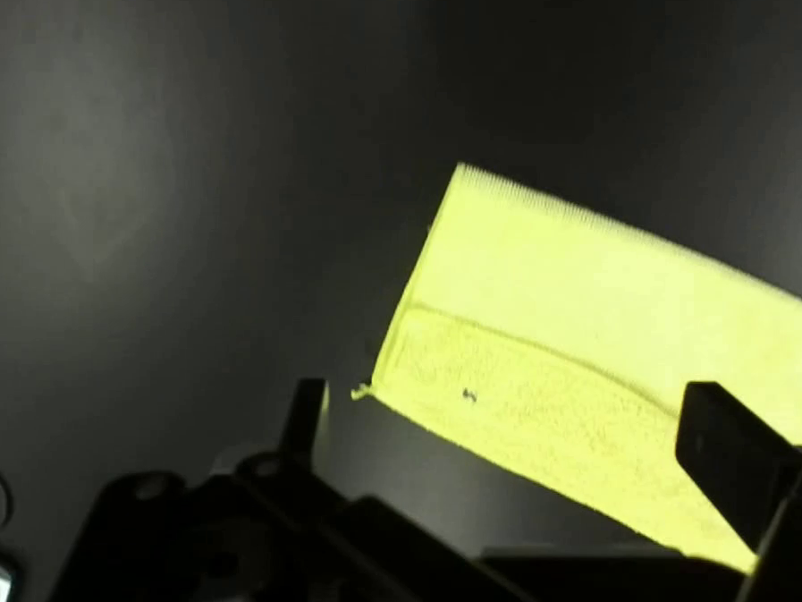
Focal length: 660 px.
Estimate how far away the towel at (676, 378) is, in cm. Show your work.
Actual size: about 14.9 cm
Edges: (614, 518), (727, 266)
Apparent size = sqrt((727 - 614)^2 + (518 - 266)^2) = 276 px
Depth = focal length * actual size / apparent size = 660 * 14.9 / 276 = 35.6 cm
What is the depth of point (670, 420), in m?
0.343
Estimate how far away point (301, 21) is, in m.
0.320
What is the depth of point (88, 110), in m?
0.354
